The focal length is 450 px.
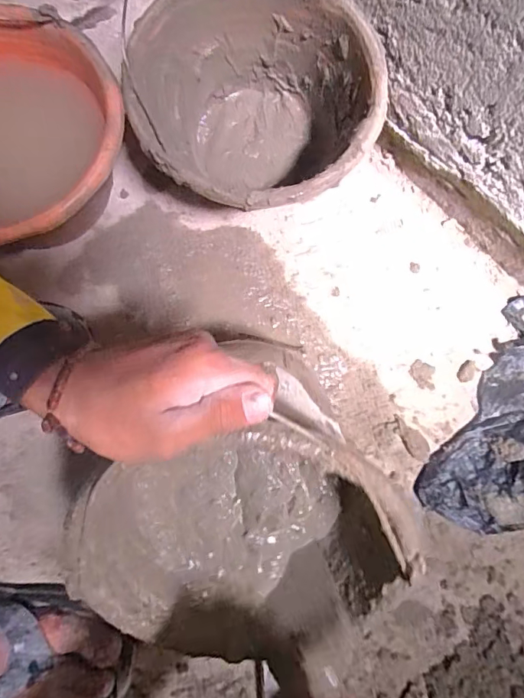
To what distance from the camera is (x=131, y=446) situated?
249mm

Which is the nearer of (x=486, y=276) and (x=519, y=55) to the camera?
(x=519, y=55)

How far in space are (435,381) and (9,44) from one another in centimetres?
58.0

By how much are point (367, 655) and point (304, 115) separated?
1.907 feet

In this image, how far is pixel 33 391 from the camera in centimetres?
24.8

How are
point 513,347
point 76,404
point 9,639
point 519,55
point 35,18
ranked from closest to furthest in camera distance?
point 76,404 < point 519,55 < point 35,18 < point 9,639 < point 513,347

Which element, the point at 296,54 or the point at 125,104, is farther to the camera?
the point at 296,54

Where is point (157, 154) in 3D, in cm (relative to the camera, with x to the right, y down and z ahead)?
(-9.3, -17.2, 36.9)

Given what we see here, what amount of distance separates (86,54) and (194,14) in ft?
0.40

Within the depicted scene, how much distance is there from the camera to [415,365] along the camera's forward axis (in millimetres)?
541

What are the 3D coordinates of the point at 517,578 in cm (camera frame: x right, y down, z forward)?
(25.7, 22.3, 52.9)

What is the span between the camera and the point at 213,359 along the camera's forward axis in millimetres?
252

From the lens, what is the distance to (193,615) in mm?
427

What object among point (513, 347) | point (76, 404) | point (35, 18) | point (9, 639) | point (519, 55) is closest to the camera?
point (76, 404)

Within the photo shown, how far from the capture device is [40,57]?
0.40 metres

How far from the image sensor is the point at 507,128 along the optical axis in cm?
39.2

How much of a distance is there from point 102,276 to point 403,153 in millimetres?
396

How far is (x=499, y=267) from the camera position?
56.3cm

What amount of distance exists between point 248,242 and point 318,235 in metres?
0.09

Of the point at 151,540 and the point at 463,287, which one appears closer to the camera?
the point at 151,540

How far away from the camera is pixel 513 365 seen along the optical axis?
53.7 centimetres

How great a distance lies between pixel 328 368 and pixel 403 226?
0.20 meters

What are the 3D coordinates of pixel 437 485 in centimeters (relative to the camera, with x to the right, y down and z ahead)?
(18.3, 13.5, 52.5)
